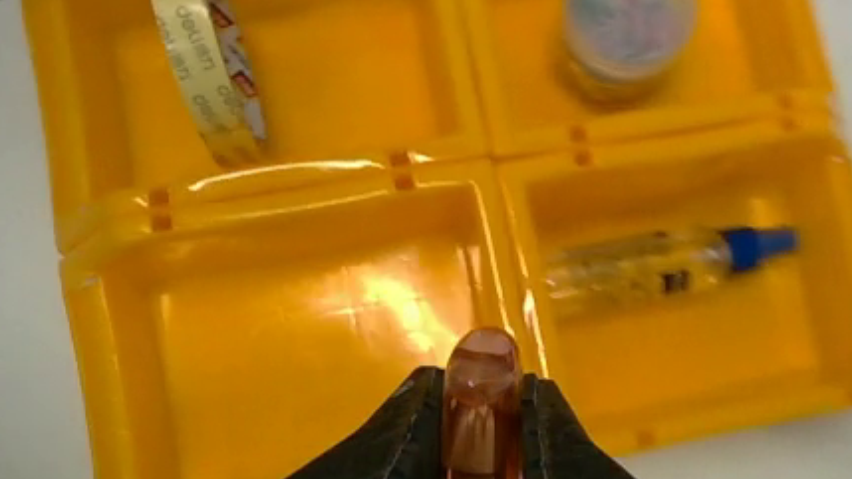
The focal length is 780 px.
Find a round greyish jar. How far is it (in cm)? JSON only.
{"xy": [628, 14], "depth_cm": 34.7}
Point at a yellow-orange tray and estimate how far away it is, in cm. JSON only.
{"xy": [400, 171], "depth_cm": 29.1}
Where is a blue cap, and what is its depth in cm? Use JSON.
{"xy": [745, 249], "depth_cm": 36.0}
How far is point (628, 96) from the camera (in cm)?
36.9
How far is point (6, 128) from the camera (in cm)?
35.0
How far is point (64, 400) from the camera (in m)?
0.340
